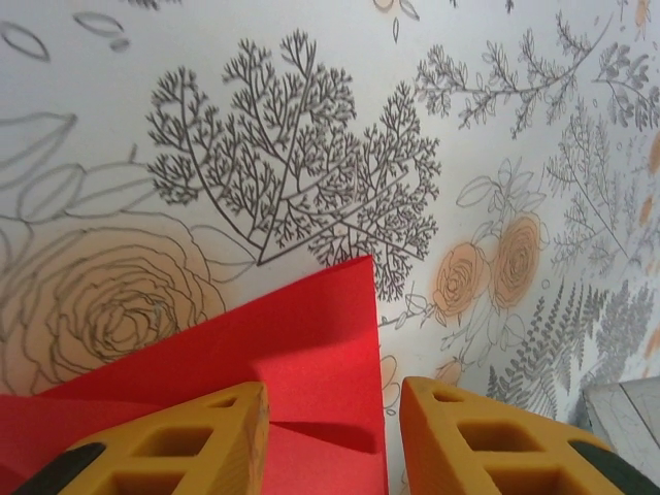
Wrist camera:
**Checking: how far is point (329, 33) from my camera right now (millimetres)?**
Somewhere near 86 millimetres.

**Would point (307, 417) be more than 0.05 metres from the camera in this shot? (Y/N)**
Y

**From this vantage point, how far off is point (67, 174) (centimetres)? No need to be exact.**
About 6 centimetres from the camera.

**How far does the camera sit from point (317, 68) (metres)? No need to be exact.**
Point (317, 68) sits about 0.09 metres away.

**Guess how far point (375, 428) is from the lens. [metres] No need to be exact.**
Its depth is about 0.12 metres.

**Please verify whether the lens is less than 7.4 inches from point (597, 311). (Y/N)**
N

